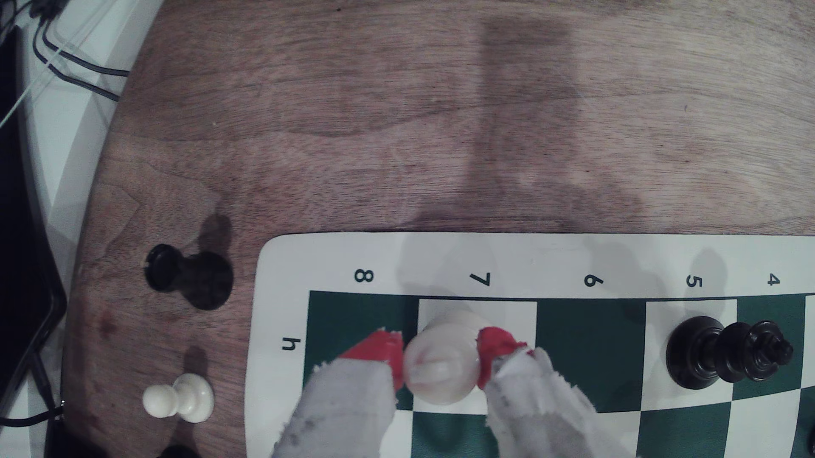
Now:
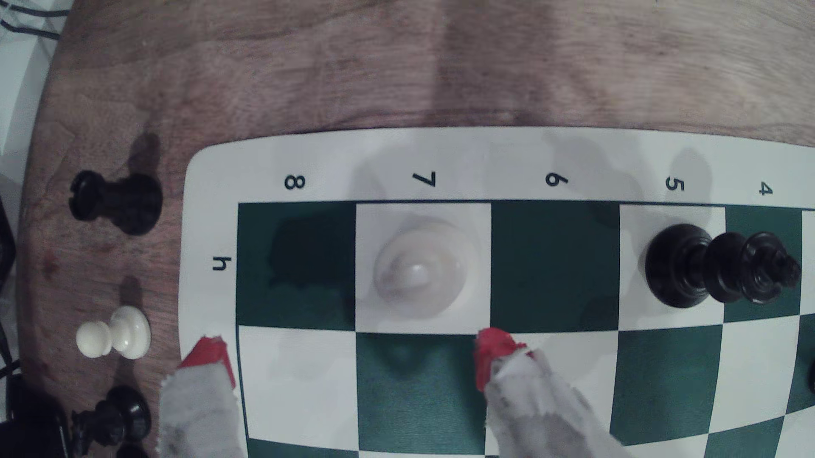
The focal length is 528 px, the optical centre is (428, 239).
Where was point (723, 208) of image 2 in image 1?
[735, 299]
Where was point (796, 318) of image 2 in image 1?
[797, 392]
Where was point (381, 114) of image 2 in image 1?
[443, 218]
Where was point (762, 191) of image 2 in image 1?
[770, 282]
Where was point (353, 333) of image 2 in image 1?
[410, 412]
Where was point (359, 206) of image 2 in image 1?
[422, 301]
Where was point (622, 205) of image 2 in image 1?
[648, 302]
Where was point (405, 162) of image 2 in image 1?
[464, 262]
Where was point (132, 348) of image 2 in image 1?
[195, 413]
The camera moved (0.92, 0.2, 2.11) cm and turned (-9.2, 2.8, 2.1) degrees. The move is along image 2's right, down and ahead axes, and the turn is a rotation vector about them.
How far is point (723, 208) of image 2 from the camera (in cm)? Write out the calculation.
Match in image 1: (735, 299)
Lens distortion: too large to triangulate
Depth ≈ 13.8 cm
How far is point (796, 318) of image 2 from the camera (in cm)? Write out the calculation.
Match in image 1: (797, 392)
Lens distortion: too large to triangulate
Depth ≈ 13.4 cm
